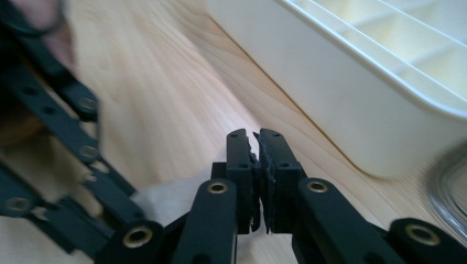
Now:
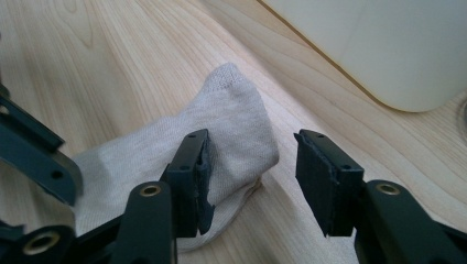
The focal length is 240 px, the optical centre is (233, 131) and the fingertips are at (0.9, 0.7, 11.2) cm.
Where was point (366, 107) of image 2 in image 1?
[345, 170]
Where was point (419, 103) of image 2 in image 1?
[387, 172]
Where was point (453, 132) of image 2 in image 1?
[416, 197]
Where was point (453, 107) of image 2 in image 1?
[417, 175]
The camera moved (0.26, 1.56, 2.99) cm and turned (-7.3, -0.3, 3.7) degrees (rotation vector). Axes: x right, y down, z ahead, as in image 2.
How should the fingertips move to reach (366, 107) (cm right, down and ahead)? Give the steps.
In image 1: (345, 170)
Lens distortion: small
Without the rotation = (345, 170) rotated by (7.3, 0.3, -3.7) degrees = (347, 132)
Parallax in y = 132 - 107 = 25 px
Pixels from centre = 132 - 131 = 1 px
Depth = (focal length · move down - pixels from centre · move ahead) / parallax = (240 · 1.56 - 1 · 2.99) / 25 = (374.4 - 2.99) / 25 = 371.41 / 25 = 14.9 cm
Right of the camera = (x - centre x) · depth / focal length = (366 - 233) · 14.9 / 240 = 8.3 cm
Down from the camera = (y - centre y) · depth / focal length = (107 - 131) · 14.9 / 240 = -1.5 cm
Offset = (right, down, depth) - fingertips = (8.3, -1.5, 14.9) - (0.9, 0.7, 11.2) = (7.4, -2.2, 3.7) cm
Between the fingers? no
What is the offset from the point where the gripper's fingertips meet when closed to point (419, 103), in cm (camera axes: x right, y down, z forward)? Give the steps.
In image 1: (387, 172)
Lens distortion: small
Without the rotation = (387, 172) rotated by (7.3, 0.3, -3.7) degrees = (388, 131)
Parallax in x = 388 - 419 = -31 px
Pixels from centre = 388 - 233 = 155 px
Depth = (focal length · move right - pixels from centre · move ahead) / parallax = (240 · 0.26 - 155 · 2.99) / (-31) = (62.4 - 463.45) / (-31) = -401.05 / (-31) = 12.9 cm
Right of the camera = (x - centre x) · depth / focal length = (419 - 233) · 12.9 / 240 = 10.0 cm
Down from the camera = (y - centre y) · depth / focal length = (103 - 131) · 12.9 / 240 = -1.5 cm
Offset = (right, down, depth) - fingertips = (10.0, -1.5, 12.9) - (0.9, 0.7, 11.2) = (9.1, -2.2, 1.7) cm
Between the fingers? no
